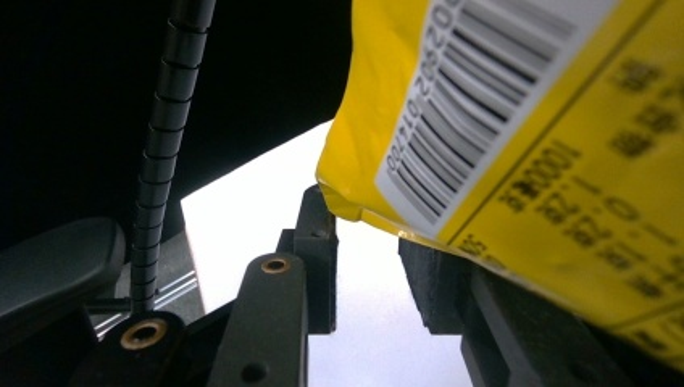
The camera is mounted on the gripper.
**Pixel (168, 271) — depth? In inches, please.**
Somewhere near 51.9 in.

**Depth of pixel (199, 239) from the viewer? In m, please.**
It's about 0.334 m away.

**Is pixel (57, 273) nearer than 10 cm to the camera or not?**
Nope.

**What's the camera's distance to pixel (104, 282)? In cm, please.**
Estimated at 21.7 cm.

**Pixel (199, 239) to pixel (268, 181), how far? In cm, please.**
Roughly 8.8 cm.

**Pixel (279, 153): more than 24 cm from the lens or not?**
Yep.

